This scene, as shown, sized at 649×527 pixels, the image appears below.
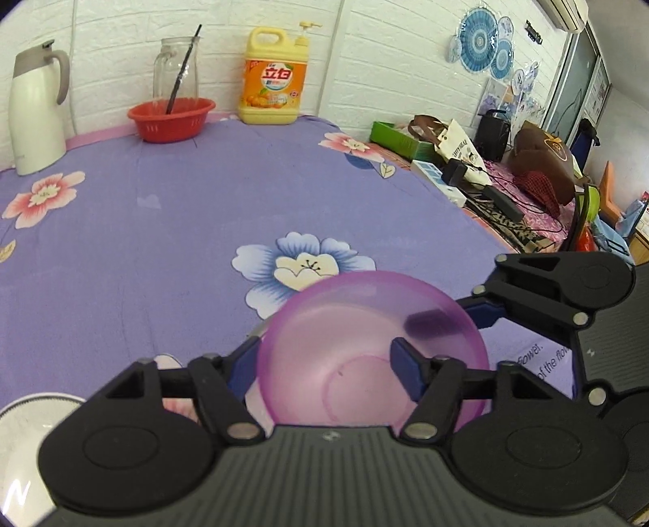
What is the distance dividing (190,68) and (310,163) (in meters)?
0.315

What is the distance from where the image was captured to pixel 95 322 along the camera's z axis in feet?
0.632

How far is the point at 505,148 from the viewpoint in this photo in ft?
4.163

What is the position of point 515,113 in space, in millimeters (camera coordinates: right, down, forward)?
(1035, -895, 1331)

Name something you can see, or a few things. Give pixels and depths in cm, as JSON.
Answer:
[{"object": "blue flower", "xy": [304, 264], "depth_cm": 30.3}, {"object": "worktop", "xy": [162, 243], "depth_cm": 28.0}, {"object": "translucent purple bowl", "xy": [345, 320], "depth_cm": 15.6}, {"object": "red basket", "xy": [170, 120], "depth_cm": 43.7}]

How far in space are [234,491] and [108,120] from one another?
0.771 metres

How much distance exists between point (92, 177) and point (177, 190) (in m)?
0.179

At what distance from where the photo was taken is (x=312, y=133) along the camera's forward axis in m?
0.639

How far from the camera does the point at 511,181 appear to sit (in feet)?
3.605

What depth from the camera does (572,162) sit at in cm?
109.3

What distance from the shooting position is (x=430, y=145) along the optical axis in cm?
84.3

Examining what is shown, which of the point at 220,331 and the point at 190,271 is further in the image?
the point at 190,271

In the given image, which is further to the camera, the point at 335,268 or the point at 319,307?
the point at 335,268

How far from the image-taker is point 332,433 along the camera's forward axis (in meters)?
0.059

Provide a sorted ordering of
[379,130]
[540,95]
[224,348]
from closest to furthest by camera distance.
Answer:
[224,348] < [379,130] < [540,95]

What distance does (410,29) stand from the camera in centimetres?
73.0

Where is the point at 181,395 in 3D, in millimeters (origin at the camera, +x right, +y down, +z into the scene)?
(-48, 40, 81)

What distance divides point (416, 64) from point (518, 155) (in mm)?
667
